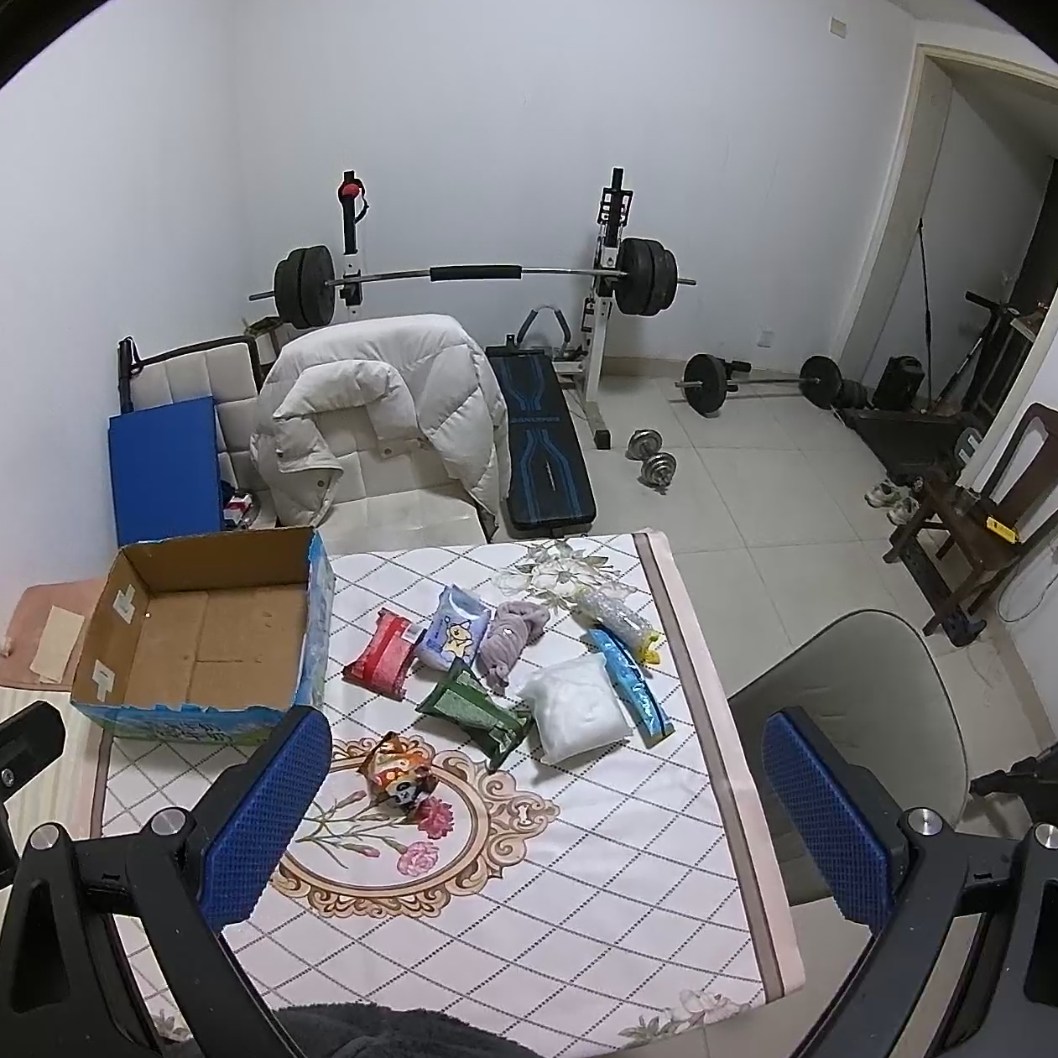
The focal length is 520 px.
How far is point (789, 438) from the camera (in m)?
2.271
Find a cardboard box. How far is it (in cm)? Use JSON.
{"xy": [207, 633], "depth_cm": 60.0}
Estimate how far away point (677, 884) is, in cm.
46.2
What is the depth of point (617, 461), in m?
2.019
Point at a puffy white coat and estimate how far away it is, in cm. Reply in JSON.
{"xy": [426, 387], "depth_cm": 104.6}
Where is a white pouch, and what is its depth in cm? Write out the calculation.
Location: (575, 709)
Endpoints: (535, 721), (615, 693)
Size in the image = sqrt((615 - 535)**2 + (721 - 693)**2) = 85 px
Actual size ~ 9.4 cm
Depth = focal length * actual size / size in the image = 520 * 9.4 / 85 = 57.5 cm
